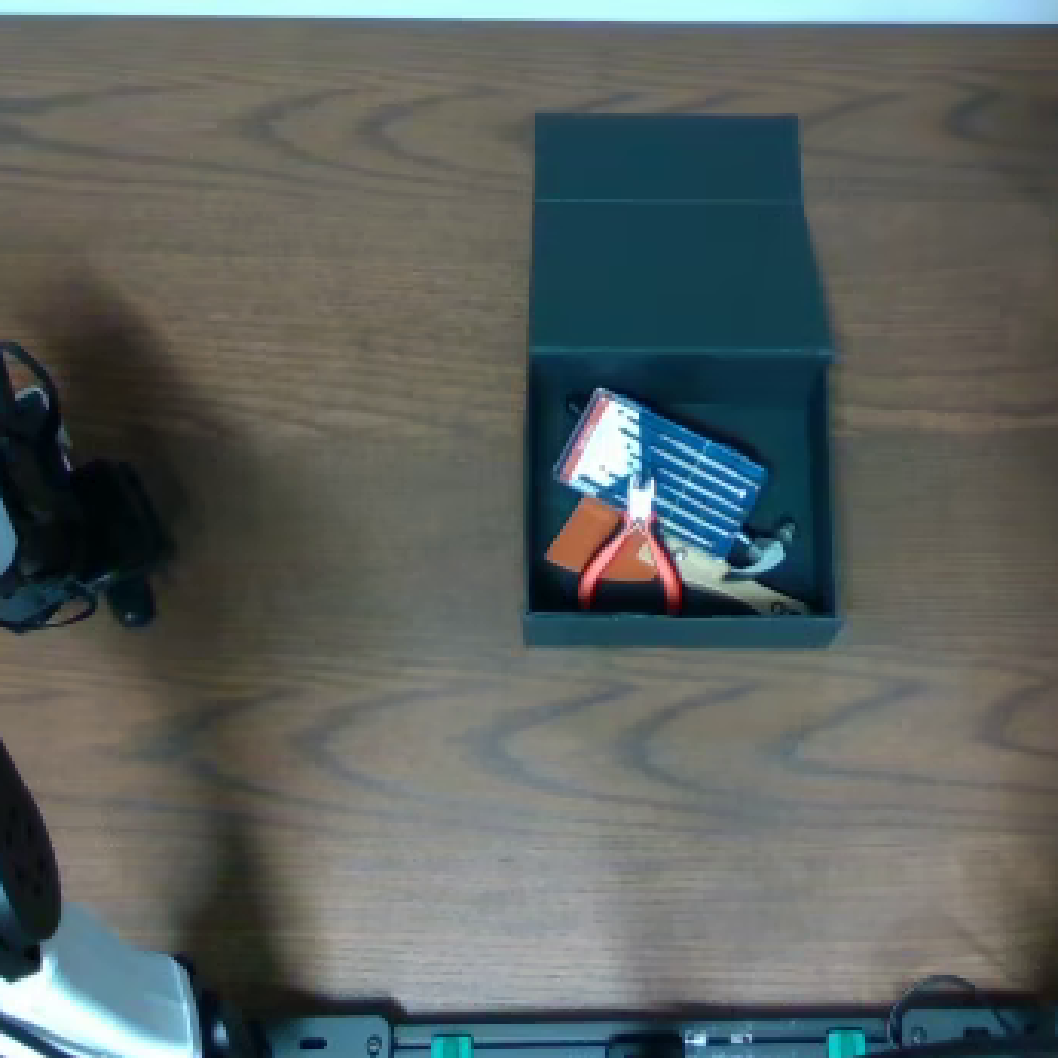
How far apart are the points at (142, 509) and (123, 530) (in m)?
0.026
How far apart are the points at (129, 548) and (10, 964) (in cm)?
37.7
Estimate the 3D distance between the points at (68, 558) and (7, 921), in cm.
36.0
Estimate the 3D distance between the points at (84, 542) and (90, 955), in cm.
27.9
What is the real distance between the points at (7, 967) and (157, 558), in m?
0.390
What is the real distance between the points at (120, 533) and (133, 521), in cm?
1.0
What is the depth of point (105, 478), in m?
0.835
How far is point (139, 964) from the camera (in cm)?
65.7
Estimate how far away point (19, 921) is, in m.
0.467
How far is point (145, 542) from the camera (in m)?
0.829
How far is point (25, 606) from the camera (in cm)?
82.4
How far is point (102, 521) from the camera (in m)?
0.831
